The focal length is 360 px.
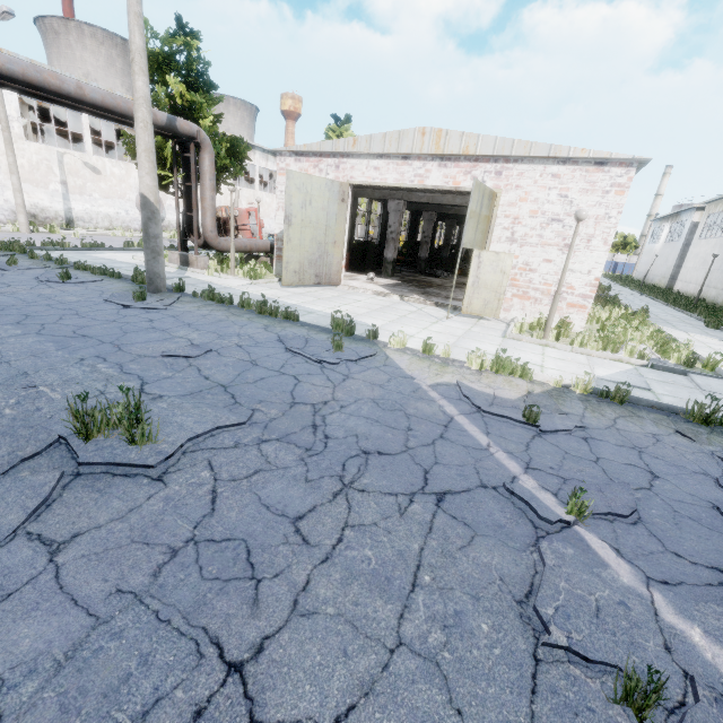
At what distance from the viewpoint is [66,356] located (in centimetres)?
557

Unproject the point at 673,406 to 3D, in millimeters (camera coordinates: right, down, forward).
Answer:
(5289, 756, 6121)

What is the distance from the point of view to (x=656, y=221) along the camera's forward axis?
1842 inches

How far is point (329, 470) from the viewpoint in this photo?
12.1ft

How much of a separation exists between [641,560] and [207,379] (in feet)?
17.6

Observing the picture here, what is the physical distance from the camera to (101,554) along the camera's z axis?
2523mm

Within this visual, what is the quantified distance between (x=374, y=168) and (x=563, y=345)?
9.12m

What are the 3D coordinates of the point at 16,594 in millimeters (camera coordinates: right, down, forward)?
(-2107, 1424, 2207)

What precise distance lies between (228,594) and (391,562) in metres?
1.15

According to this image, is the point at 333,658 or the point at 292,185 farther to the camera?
the point at 292,185

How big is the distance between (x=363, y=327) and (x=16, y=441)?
696cm

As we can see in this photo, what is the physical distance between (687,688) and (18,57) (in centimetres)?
3673

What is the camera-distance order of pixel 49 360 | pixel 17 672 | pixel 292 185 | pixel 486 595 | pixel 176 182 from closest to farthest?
pixel 17 672 < pixel 486 595 < pixel 49 360 < pixel 292 185 < pixel 176 182

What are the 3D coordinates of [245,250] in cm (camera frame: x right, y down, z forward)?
(-549, -527, 1712)

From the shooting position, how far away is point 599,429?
5242 mm

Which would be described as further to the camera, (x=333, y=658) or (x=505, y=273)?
(x=505, y=273)

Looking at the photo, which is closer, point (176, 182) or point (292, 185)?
point (292, 185)

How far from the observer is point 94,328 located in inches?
273

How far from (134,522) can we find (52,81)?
1272 centimetres

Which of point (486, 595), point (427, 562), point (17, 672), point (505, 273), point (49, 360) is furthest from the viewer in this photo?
point (505, 273)

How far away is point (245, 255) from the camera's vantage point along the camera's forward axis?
19094 mm

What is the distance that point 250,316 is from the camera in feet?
29.6

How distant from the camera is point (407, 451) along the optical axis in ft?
13.6
